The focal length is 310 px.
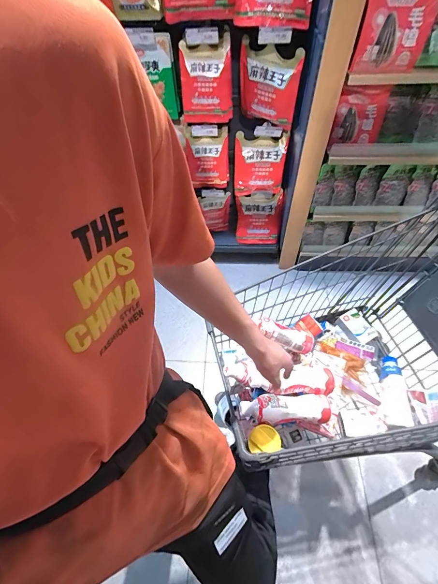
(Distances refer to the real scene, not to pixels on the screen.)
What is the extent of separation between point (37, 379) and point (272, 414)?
0.566 m

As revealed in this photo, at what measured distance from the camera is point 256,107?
1215 mm

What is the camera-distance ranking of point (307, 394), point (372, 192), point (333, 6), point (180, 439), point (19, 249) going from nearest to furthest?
point (19, 249), point (180, 439), point (307, 394), point (333, 6), point (372, 192)

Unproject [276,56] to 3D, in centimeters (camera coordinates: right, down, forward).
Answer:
(19.5, -80.2, 104.6)

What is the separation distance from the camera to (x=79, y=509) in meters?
0.291

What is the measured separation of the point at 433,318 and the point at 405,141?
2.408ft

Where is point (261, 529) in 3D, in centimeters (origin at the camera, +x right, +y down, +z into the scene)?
(8.5, 47.5, 61.4)

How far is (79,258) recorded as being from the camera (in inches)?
7.87

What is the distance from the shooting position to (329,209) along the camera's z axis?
1384 millimetres

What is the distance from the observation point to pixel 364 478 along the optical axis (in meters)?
1.113

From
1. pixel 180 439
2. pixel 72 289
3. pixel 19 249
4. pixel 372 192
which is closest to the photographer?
pixel 19 249

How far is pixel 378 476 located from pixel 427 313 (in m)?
0.686

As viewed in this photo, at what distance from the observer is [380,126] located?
1.151 m

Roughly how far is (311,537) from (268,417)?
2.242ft

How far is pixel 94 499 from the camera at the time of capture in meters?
0.298

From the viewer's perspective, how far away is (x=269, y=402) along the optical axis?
2.248 feet

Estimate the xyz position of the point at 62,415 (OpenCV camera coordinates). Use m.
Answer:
(-0.122, 0.096, 0.238)

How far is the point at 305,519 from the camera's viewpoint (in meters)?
1.057

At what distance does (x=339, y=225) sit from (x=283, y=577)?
1.367m

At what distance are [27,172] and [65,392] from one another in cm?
15.9

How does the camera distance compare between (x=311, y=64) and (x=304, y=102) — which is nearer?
(x=311, y=64)

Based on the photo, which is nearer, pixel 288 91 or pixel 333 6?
pixel 333 6

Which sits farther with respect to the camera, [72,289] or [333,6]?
[333,6]
